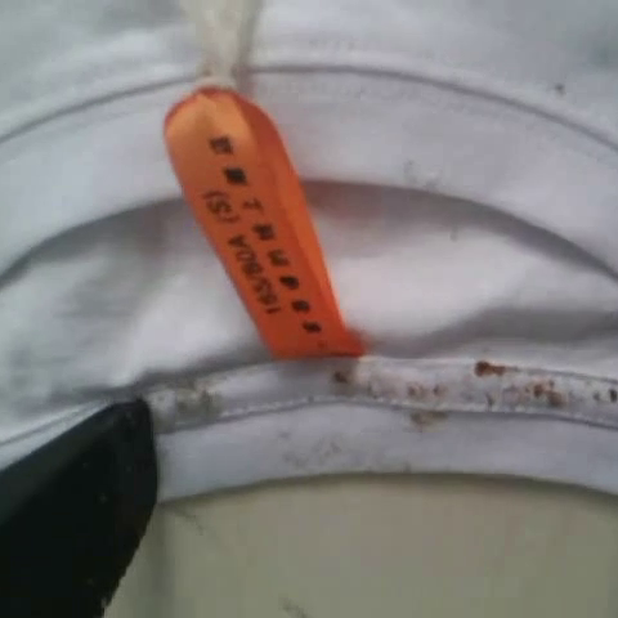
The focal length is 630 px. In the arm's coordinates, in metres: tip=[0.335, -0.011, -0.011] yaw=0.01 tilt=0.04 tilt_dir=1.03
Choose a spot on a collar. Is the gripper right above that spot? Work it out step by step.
Collar: at (505, 439)
Going straight down, the gripper lands at: (407, 449)
Gap right in the image ≈ 0.018 m
Gap up in the image ≈ 0.002 m
Image right, in the arm's axes = (cos(yaw), sin(yaw)) = (cos(0.01), sin(0.01)) = (1.000, 0.010)
Image up, in the arm's axes = (-sin(yaw), cos(yaw)) = (-0.010, 1.000)
Move = gap right × image right + gap up × image up = 0.018 × (1.000, 0.010) + 0.002 × (-0.010, 1.000) = (0.018, 0.002) m
Target = tip + move = (0.335, -0.011) + (0.018, 0.002) = (0.353, -0.009) m
Length of the move = √(0.018² + 0.002²) = 0.018 m
Lined up (within 0.02 m)? 0.018 < 0.02, so yes
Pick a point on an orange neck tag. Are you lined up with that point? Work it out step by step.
Orange neck tag: at (262, 246)
Going straight down, the gripper lands at: (407, 449)
Gap right in the image ≈ -0.023 m
Gap up in the image ≈ 0.043 m
Image right, in the arm's axes = (cos(yaw), sin(yaw)) = (cos(0.01), sin(0.01)) = (1.000, 0.010)
Image up, in the arm's axes = (-sin(yaw), cos(yaw)) = (-0.010, 1.000)
Move = gap right × image right + gap up × image up = -0.023 × (1.000, 0.010) + 0.043 × (-0.010, 1.000) = (-0.023, 0.043) m
Target = tip + move = (0.335, -0.011) + (-0.023, 0.043) = (0.312, 0.032) m
Length of the move = √((-0.023)² + 0.043²) = 0.049 m
Lined up (within 0.02 m)? 0.049 ≥ 0.02, so no
